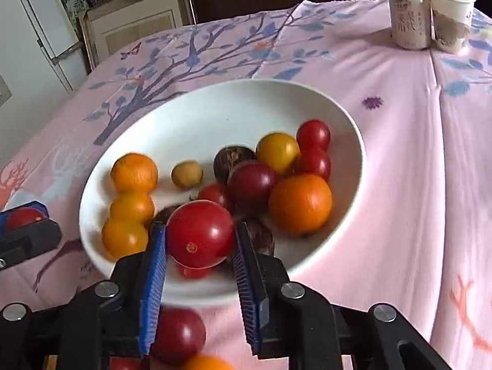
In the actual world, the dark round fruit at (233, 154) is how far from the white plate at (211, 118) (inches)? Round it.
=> 4 inches
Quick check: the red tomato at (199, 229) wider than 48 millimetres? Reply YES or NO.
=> NO
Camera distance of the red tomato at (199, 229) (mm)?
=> 114 millimetres
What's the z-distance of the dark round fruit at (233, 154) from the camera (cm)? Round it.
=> 27 centimetres
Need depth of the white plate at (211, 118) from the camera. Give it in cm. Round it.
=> 35 centimetres
